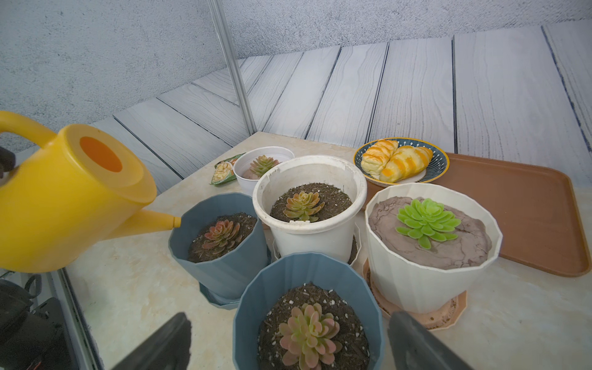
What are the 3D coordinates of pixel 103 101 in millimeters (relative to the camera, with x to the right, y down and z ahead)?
(-497, -237, 548)

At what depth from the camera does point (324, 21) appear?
550 mm

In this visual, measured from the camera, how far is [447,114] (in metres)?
0.468

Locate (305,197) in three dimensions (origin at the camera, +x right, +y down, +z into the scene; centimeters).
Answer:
(2.1, 0.1, 31.6)

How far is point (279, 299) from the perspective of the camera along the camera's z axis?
9.82 inches

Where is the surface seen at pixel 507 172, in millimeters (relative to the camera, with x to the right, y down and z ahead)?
(454, -50, 435)

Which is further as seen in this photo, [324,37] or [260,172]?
[324,37]

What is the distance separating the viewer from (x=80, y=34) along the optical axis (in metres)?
0.482

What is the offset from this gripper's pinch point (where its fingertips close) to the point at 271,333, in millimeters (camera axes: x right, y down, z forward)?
(-23, 88, 132)

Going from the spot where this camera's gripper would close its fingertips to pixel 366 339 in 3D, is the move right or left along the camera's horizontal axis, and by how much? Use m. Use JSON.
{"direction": "right", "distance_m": 0.076}

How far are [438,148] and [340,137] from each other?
273 millimetres

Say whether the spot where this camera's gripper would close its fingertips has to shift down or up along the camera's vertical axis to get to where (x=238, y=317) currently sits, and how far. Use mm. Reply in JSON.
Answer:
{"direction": "down", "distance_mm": 58}

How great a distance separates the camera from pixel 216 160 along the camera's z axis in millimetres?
743

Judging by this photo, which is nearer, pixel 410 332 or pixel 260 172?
pixel 410 332

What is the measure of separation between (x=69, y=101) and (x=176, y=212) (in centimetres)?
34.8

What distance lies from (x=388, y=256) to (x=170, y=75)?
76.1cm

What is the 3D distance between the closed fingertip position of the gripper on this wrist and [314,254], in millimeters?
140

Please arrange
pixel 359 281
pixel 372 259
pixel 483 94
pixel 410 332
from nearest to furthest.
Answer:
pixel 410 332
pixel 359 281
pixel 372 259
pixel 483 94

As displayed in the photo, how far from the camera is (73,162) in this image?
172 millimetres

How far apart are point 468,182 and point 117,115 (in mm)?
888

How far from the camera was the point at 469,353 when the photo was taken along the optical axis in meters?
0.246

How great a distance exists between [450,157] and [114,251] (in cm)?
81.7

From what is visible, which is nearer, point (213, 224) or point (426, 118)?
point (213, 224)

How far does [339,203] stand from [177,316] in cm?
27.1

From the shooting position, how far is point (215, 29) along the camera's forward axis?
0.695 metres

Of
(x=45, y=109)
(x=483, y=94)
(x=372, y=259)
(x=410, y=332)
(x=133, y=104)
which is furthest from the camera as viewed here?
(x=133, y=104)

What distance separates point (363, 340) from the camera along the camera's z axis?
0.213 m
